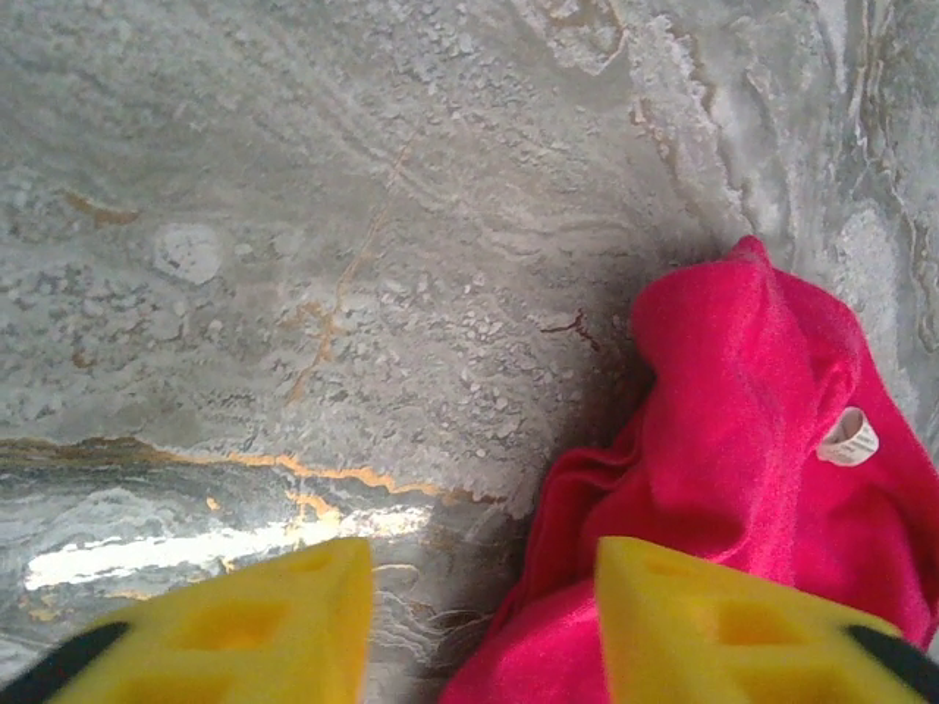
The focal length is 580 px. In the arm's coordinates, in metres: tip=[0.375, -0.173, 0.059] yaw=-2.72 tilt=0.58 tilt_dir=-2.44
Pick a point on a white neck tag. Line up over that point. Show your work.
White neck tag: pixel (848, 436)
Going straight down, the gripper lands at: (381, 463)
Error right in the image ≈ 0.155 m
Error up in the image ≈ -0.023 m, after correcting for the viewing angle (in raw pixels, the point is above the landing spot)
Image right, in the arm's axes = (cos(yaw), sin(yaw)) = (cos(-2.72), sin(-2.72)) = (-0.912, -0.409)
Image up, in the arm's axes = (-sin(yaw), cos(yaw)) = (0.409, -0.912)
Move = error right × image right + error up × image up = 0.155 × (-0.912, -0.409) + (-0.023) × (0.409, -0.912) = (-0.151, -0.042) m
New position = tip + move = (0.375, -0.173) + (-0.151, -0.042) = (0.224, -0.215) m
Distance to move = √((-0.151)² + (-0.042)²) = 0.157 m
Lined up before moving (within 0.02 m)? 0.157 ≥ 0.02, so no
